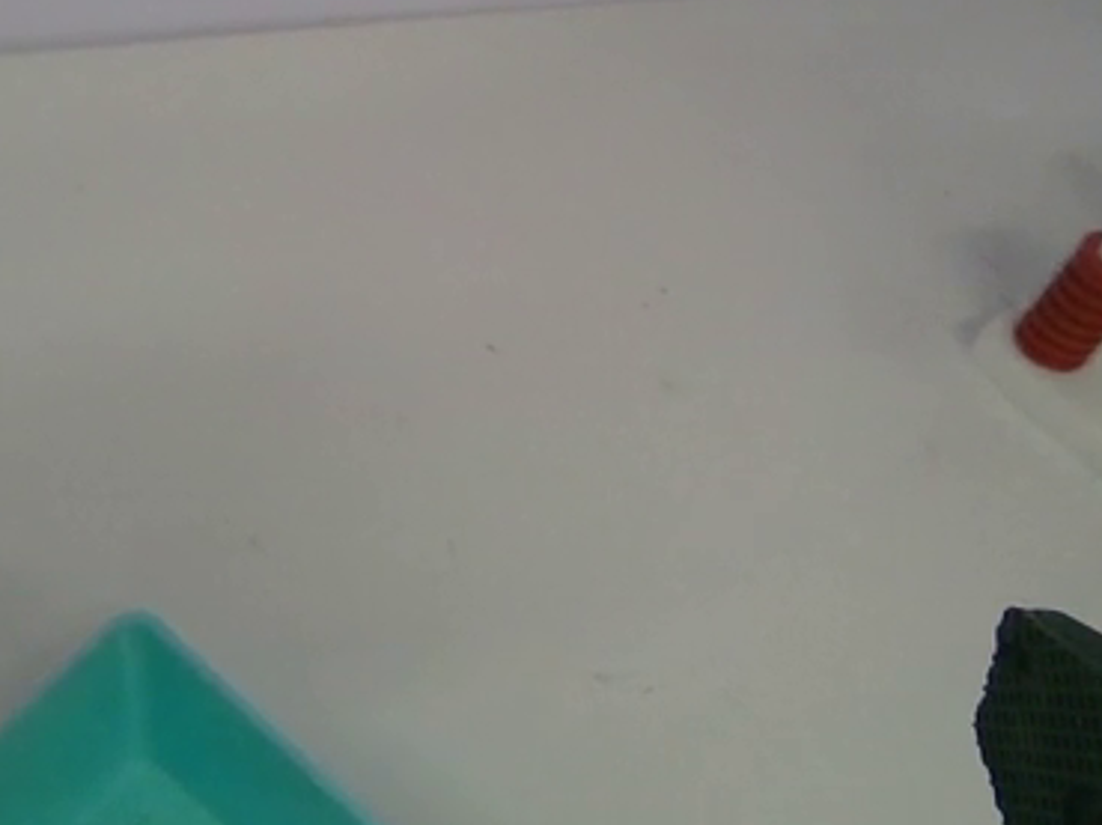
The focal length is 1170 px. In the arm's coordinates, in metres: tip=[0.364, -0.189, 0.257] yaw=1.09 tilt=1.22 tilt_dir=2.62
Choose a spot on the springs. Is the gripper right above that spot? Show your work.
Springs: at (1085, 302)
Spot straight below the gripper: below the image
Offset right in the image: about 0.268 m
Offset up in the image: about 0.247 m
Image right, in the arm's axes = (cos(yaw), sin(yaw)) = (cos(1.09), sin(1.09)) = (0.462, 0.887)
Image up, in the arm's axes = (-sin(yaw), cos(yaw)) = (-0.887, 0.462)
Move = offset right * image right + offset up * image up = 0.268 * (0.462, 0.887) + 0.247 * (-0.887, 0.462) = (-0.095, 0.352) m
Goal = tip + move = (0.364, -0.189) + (-0.095, 0.352) = (0.269, 0.163) m
Length of the move = sqrt((-0.095)^2 + 0.352^2) = 0.365 m
Lined up (within 0.02 m)? 0.365 >= 0.02, so no
